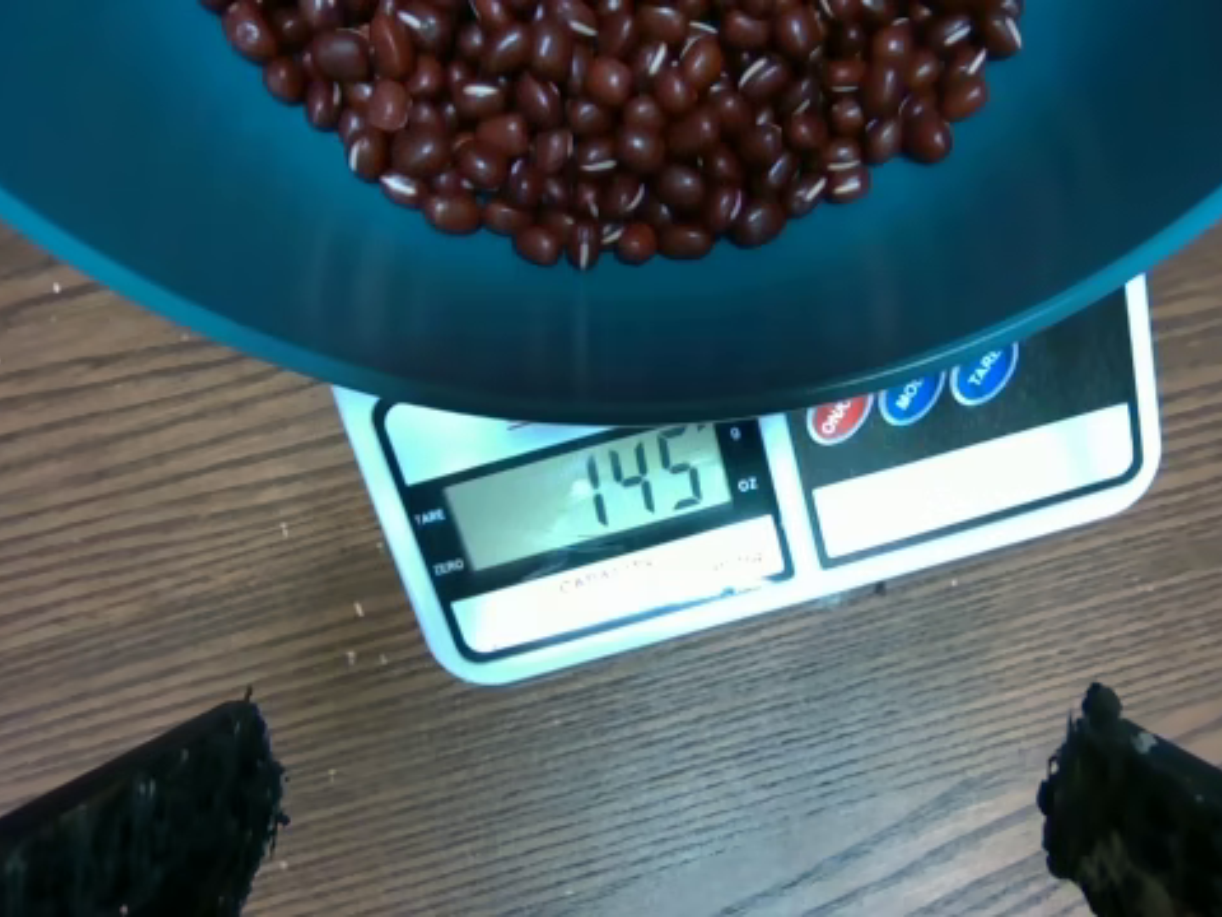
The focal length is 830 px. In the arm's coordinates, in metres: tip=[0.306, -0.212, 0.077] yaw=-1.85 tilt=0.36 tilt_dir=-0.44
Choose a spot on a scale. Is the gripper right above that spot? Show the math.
Scale: pixel (591, 538)
Spot straight below the gripper: (657, 596)
Error right in the image ≈ -0.013 m
Error up in the image ≈ 0.012 m
Image right, in the arm's axes = (cos(yaw), sin(yaw)) = (cos(-1.85), sin(-1.85)) = (-0.276, -0.961)
Image up, in the arm's axes = (-sin(yaw), cos(yaw)) = (0.961, -0.276)
Move = error right × image right + error up × image up = -0.013 × (-0.276, -0.961) + 0.012 × (0.961, -0.276) = (0.015, 0.009) m
New position = tip + move = (0.306, -0.212) + (0.015, 0.009) = (0.321, -0.203) m
Distance to move = √(0.015² + 0.009²) = 0.017 m
Lined up (within 0.02 m)? 0.017 < 0.02, so yes
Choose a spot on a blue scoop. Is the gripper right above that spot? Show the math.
Blue scoop: pixel (87, 110)
Spot straight below the gripper: (657, 596)
Error right in the image ≈ -0.062 m
Error up in the image ≈ 0.071 m
Image right, in the arm's axes = (cos(yaw), sin(yaw)) = (cos(-1.85), sin(-1.85)) = (-0.276, -0.961)
Image up, in the arm's axes = (-sin(yaw), cos(yaw)) = (0.961, -0.276)
Move = error right × image right + error up × image up = -0.062 × (-0.276, -0.961) + 0.071 × (0.961, -0.276) = (0.085, 0.040) m
New position = tip + move = (0.306, -0.212) + (0.085, 0.040) = (0.391, -0.172) m
Distance to move = √(0.085² + 0.040²) = 0.094 m
Lined up (within 0.02 m)? 0.094 ≥ 0.02, so no
